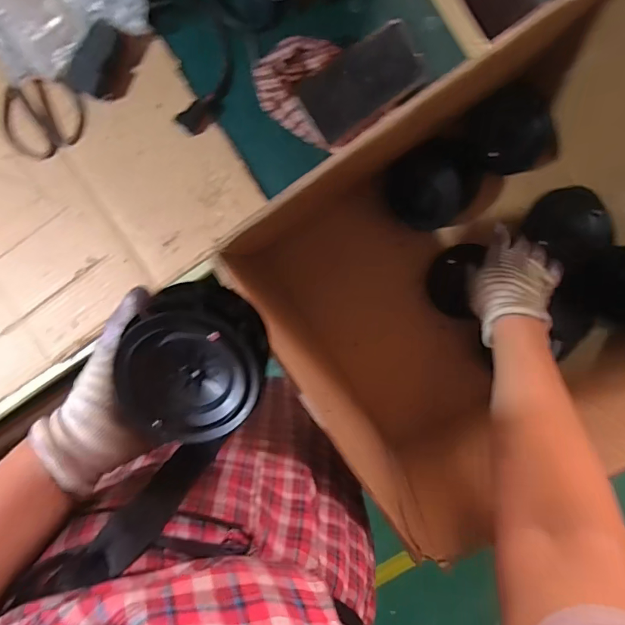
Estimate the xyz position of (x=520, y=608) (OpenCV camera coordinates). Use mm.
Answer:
(134, 190, 272)

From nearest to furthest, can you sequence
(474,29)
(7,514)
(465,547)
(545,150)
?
(7,514) < (465,547) < (474,29) < (545,150)

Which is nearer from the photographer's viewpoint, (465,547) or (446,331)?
(465,547)

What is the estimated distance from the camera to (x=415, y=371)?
2.092 ft

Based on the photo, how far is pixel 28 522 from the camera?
0.293 m

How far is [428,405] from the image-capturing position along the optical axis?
62.5cm

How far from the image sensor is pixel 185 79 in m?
0.532

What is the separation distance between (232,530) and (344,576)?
11.2 centimetres

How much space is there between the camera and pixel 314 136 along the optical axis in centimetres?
51.1

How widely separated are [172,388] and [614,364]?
55.1 centimetres

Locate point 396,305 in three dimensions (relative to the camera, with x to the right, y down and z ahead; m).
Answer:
(0.127, -0.011, 0.634)

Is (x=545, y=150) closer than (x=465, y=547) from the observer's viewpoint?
No

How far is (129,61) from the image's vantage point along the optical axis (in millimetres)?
517

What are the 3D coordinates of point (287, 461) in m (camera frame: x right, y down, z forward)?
(-0.027, 0.156, 0.443)

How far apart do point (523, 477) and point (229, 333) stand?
0.844 feet

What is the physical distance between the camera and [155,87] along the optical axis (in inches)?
20.83

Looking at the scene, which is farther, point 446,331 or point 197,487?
point 446,331

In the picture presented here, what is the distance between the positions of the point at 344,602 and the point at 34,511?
0.245 metres

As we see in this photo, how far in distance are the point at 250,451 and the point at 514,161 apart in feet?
1.728

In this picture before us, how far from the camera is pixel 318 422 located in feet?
1.383

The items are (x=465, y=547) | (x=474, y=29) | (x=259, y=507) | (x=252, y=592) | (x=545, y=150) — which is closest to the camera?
(x=252, y=592)

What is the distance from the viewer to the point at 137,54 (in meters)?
0.517
